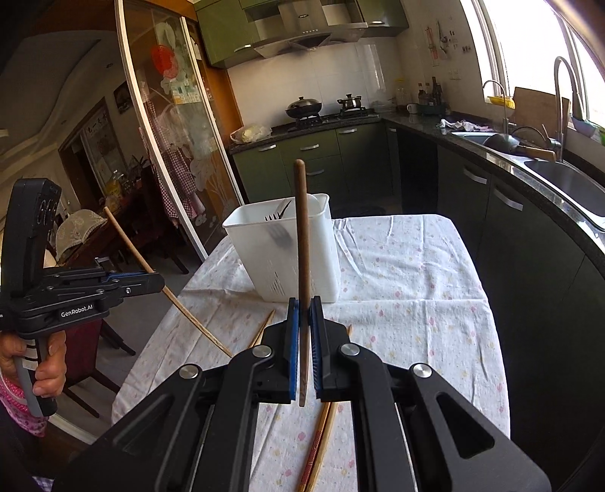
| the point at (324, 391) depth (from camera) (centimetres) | 6.6 |
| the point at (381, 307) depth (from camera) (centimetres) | 31.9 |
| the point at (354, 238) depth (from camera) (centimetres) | 48.5 |
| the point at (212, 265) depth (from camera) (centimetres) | 53.8 |
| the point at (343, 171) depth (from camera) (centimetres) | 185.6 |
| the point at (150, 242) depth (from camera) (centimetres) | 169.4 |
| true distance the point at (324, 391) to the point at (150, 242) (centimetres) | 207.9 |
